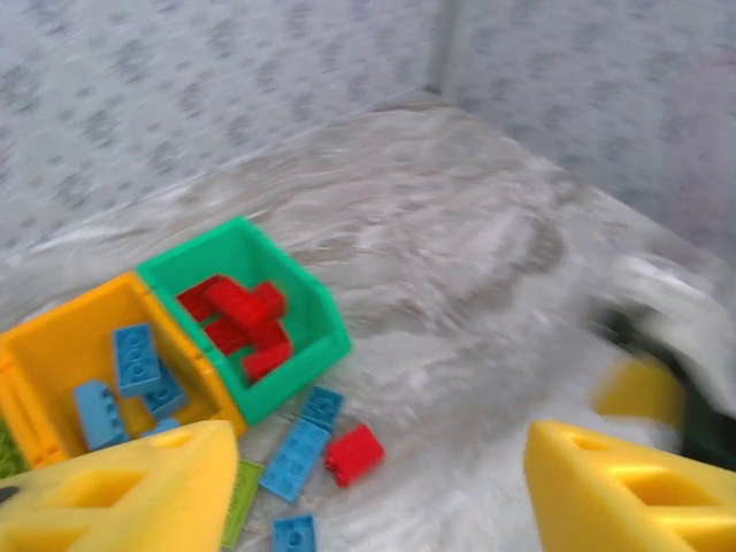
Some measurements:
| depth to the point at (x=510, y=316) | 51.6 cm |
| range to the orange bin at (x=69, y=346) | 40.8 cm |
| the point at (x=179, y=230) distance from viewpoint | 56.6 cm |
